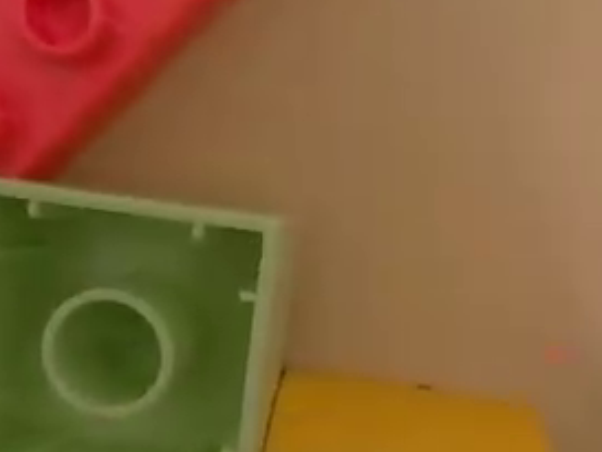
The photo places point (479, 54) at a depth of 4.2 in.
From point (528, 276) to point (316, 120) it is 1.3 in.
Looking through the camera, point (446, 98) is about 4.2 in away.
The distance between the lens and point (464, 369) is 4.2 in.
